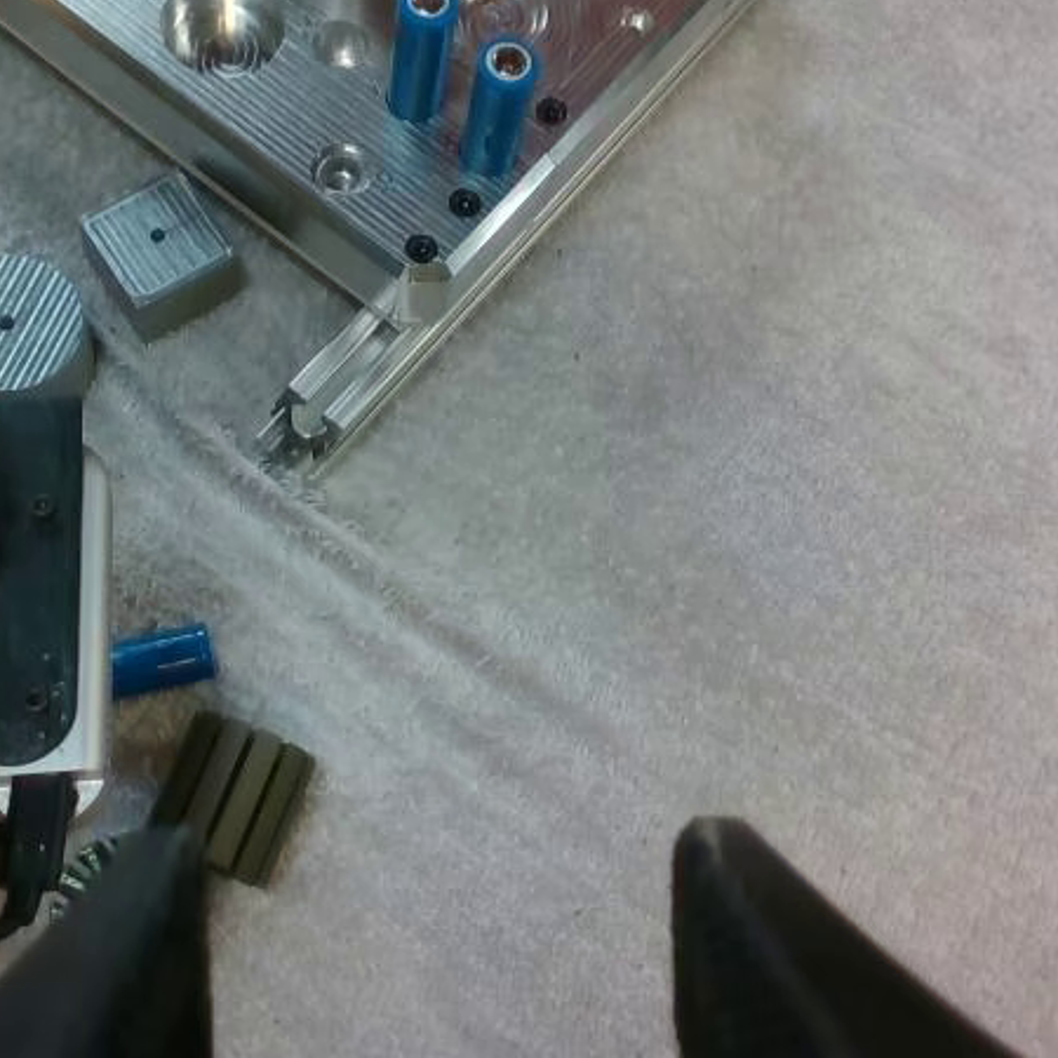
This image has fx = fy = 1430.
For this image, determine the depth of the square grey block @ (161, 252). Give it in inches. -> Approx. 18.8 in.
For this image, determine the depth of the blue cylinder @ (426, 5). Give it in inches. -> Approx. 17.2 in.
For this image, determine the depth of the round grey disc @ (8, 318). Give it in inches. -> Approx. 18.3 in.
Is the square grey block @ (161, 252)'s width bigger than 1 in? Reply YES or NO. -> YES.
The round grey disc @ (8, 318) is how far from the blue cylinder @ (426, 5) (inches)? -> Approx. 6.5 in.
